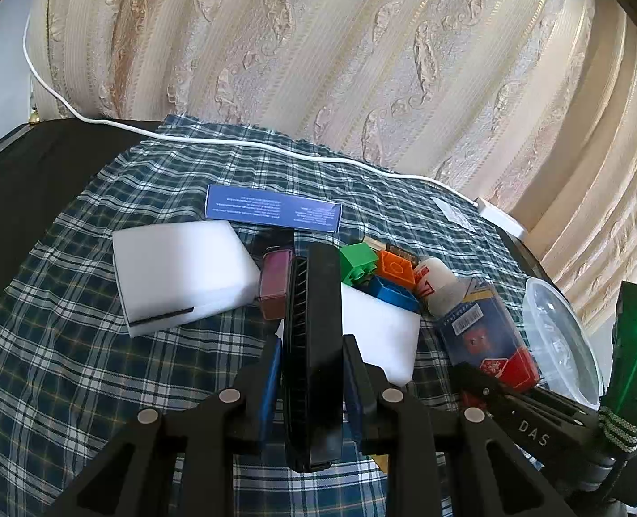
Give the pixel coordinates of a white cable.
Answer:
(222, 141)

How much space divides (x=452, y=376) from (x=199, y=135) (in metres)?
0.431

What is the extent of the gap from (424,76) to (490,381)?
440mm

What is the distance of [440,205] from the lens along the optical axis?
0.459 metres

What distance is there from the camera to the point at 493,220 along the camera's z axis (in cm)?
53.7

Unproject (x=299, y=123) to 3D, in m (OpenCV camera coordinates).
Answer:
(-0.030, -0.223, 0.414)

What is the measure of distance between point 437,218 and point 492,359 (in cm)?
28.6

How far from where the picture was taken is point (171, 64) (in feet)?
0.965

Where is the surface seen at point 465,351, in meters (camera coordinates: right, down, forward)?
(0.116, 0.071, 0.183)

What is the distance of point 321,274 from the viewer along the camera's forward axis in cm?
12.1

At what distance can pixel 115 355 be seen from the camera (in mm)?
114

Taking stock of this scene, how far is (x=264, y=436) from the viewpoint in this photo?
64 mm

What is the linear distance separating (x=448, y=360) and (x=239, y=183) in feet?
0.880

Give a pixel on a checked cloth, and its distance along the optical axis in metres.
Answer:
(89, 375), 0.098 metres

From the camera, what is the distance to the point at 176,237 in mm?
153

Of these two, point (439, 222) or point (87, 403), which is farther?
point (439, 222)

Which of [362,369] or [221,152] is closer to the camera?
[362,369]

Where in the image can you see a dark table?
(7, 187)

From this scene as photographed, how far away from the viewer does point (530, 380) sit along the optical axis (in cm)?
13.5

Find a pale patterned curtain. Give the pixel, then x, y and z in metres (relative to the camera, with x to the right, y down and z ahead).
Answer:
[312, 64], at (-0.006, -0.289, 0.333)

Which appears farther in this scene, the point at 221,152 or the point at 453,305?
the point at 221,152
